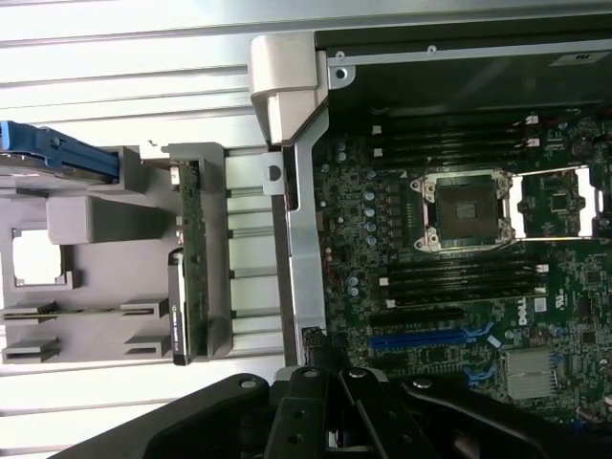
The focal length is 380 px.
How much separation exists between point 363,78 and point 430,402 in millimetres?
190

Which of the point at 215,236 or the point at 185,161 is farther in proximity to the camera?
the point at 215,236

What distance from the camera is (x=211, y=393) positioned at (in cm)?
9.6

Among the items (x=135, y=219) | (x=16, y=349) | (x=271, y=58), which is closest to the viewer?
(x=271, y=58)

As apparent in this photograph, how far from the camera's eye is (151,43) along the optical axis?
365mm

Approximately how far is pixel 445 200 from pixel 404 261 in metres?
0.068

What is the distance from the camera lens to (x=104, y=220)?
241 millimetres

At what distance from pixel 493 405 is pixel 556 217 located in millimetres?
333

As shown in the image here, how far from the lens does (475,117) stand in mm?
349

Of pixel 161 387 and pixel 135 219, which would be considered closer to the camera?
pixel 135 219

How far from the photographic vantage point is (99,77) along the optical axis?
14.43 inches

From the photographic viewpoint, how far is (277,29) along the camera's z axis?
36.7 centimetres

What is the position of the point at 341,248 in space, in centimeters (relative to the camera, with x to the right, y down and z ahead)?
(3.3, 1.3, 34.2)

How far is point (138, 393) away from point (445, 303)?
0.313 m

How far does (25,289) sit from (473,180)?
0.433 meters

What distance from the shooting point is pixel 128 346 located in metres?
0.347

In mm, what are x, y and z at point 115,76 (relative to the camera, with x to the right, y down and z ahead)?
(-187, -155, 367)

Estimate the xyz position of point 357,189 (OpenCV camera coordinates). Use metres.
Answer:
(0.049, -0.041, 0.351)

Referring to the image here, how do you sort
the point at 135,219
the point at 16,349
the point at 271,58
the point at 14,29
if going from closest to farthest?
the point at 271,58 < the point at 135,219 < the point at 16,349 < the point at 14,29

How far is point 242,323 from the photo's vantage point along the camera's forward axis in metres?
0.373

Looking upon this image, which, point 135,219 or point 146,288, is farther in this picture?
point 146,288

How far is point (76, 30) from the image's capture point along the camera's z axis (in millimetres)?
364

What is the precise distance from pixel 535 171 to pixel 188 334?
0.342 meters
